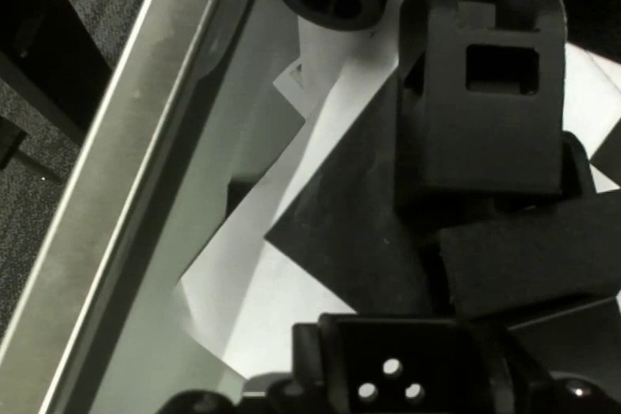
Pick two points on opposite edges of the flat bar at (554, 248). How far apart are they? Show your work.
Physical span: about 3.1 cm
Edge pixels: (545, 207), (565, 297)
Apparent span = sqrt((565 - 545)^2 + (297 - 207)^2) = 92 px
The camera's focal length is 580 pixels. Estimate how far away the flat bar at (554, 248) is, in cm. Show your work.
Depth = focal length * physical span / apparent span = 580 * 3.1 / 92 = 19.5 cm
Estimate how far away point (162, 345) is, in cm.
21.7
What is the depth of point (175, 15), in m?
0.15
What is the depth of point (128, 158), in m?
0.15
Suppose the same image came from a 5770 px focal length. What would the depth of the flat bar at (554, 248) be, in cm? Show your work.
Depth = focal length * physical span / apparent span = 5770 * 3.1 / 92 = 194.4 cm
